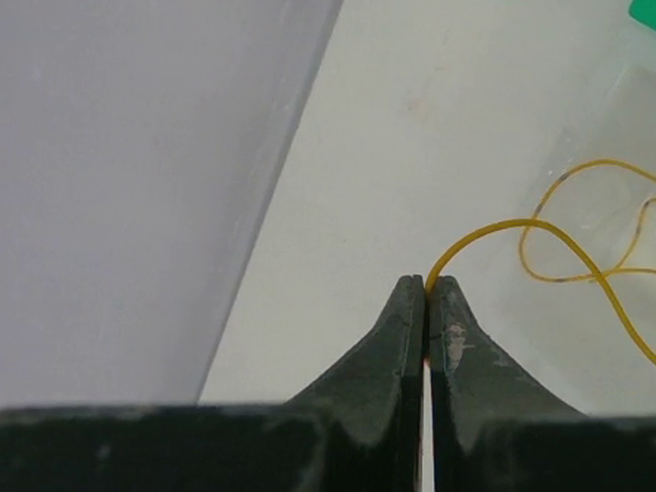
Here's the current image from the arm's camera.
Query: How much distance separates the camera from pixel (363, 278) in millimeters? Reply in plain English.
Result: The distance from the camera to pixel (363, 278) comes out to 401 millimetres.
Query: Pixel (105, 123) is how far from the camera in millimeters? Reply in plain English.
Result: From the lens, pixel (105, 123) is about 399 millimetres away.
Query: Let me know the depth of pixel (120, 173). Report lengths in millimeters. Reply in plain English.
Result: From where the picture was taken, pixel (120, 173) is about 427 millimetres away.
